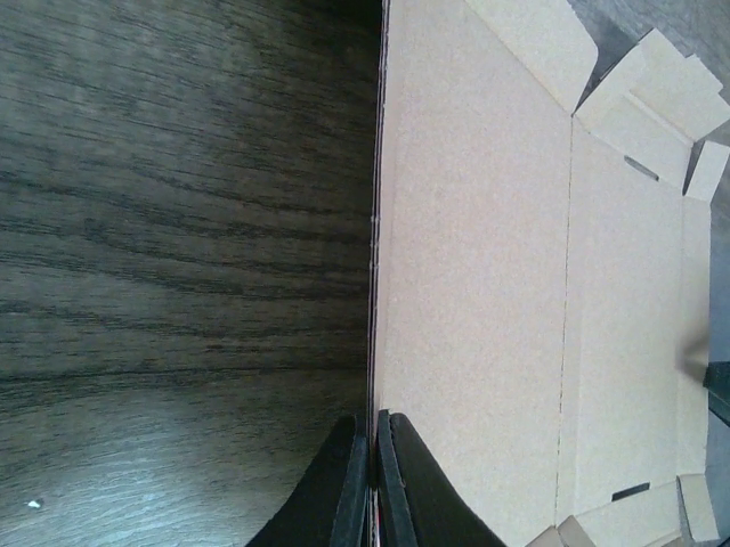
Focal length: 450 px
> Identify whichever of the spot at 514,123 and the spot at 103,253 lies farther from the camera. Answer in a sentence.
The farther one is the spot at 514,123.
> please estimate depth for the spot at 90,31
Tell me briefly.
Close to 10.8 cm.
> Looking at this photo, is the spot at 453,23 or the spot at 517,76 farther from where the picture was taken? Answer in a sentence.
The more distant is the spot at 517,76.
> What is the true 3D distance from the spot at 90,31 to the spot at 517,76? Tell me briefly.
16.3 cm
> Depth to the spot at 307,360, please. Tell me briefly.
About 14.6 cm.
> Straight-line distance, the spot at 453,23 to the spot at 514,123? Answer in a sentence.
It comes to 5.1 cm.
